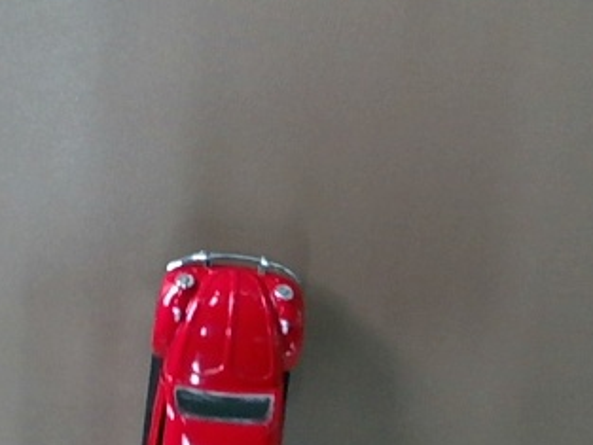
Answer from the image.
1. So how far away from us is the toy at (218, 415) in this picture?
18.9 centimeters from the camera.
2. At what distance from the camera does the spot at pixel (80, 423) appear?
Roughly 22.9 centimeters from the viewpoint.
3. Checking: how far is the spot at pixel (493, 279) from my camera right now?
24.0 centimeters, roughly.
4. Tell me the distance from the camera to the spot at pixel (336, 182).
It's about 23.0 centimeters away.
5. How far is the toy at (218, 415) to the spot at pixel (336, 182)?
Roughly 8.1 centimeters in a straight line.
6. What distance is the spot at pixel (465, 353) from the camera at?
Looks like 24.2 centimeters.
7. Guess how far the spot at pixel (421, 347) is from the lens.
The camera is 24.1 centimeters from the spot at pixel (421, 347).
